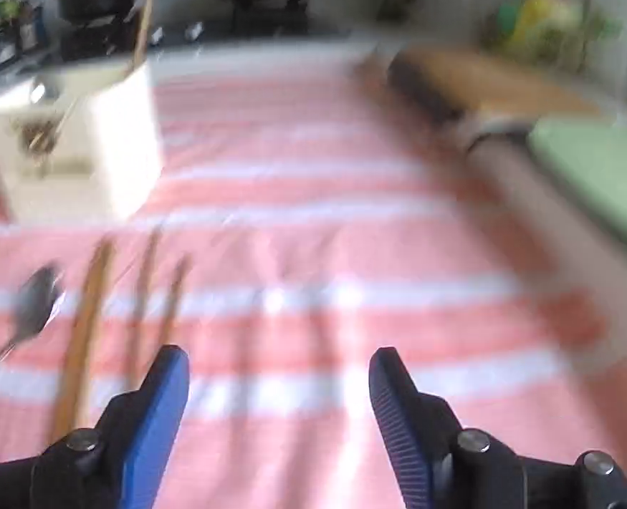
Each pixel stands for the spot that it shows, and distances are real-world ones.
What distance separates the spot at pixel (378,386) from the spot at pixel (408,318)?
Approx. 0.184 m
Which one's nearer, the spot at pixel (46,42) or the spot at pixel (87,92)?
The spot at pixel (87,92)
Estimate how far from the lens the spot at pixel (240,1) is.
Approx. 0.872 m
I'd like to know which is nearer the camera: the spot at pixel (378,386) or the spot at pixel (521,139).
The spot at pixel (378,386)
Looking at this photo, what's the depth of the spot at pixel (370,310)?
Approx. 0.292 m
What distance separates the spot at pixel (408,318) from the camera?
Approx. 0.287 m
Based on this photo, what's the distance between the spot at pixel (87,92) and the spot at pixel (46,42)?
Approx. 0.992 m
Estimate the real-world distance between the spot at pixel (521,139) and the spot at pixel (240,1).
Approx. 0.770 m
